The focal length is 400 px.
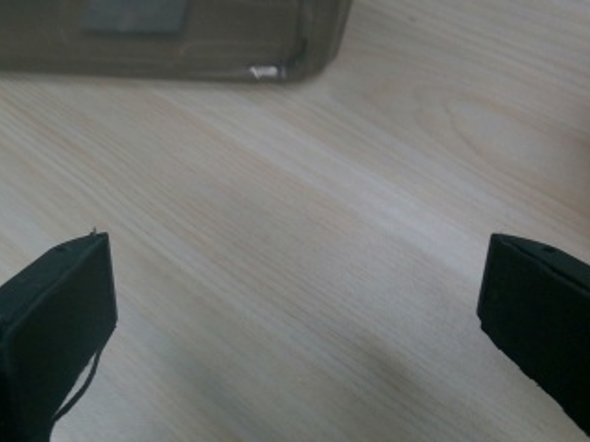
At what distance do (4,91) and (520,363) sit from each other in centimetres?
21.2

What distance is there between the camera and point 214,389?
0.387 ft

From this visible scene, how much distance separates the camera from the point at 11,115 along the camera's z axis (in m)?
0.161

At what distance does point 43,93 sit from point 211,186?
92 mm

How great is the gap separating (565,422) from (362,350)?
0.195ft

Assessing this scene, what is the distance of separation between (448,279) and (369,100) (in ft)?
0.269

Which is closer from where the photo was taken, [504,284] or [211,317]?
[504,284]

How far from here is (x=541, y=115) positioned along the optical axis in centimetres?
17.6

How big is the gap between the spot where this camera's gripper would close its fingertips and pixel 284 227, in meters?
0.032

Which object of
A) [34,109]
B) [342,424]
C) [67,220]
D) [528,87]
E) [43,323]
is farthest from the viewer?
[528,87]

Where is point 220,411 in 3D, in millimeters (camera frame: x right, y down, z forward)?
(-22, 56, 115)

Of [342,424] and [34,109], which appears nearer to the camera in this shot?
[342,424]

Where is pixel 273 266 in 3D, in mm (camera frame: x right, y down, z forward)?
(-8, 15, 137)

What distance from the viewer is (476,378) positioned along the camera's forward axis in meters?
0.125

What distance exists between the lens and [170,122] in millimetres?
164

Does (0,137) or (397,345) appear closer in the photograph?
(397,345)

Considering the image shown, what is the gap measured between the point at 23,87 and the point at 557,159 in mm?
227

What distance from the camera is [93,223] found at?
0.460 feet

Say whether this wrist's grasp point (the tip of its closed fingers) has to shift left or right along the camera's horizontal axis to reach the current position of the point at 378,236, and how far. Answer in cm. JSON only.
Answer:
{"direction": "right", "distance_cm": 3.0}

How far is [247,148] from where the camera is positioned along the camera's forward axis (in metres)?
0.160

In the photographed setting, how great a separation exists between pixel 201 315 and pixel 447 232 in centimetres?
9.0

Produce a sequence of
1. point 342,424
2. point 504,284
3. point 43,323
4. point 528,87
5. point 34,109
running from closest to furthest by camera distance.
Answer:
point 43,323
point 504,284
point 342,424
point 34,109
point 528,87

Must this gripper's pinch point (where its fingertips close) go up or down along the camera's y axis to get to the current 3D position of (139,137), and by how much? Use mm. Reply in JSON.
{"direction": "up", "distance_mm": 41}

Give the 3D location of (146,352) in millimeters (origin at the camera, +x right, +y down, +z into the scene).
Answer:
(-46, 41, 121)

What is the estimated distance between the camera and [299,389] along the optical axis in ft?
0.393

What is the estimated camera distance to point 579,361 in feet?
0.228

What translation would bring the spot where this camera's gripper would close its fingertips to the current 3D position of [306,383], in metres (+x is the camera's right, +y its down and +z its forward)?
(0.004, 0.043, 0.008)
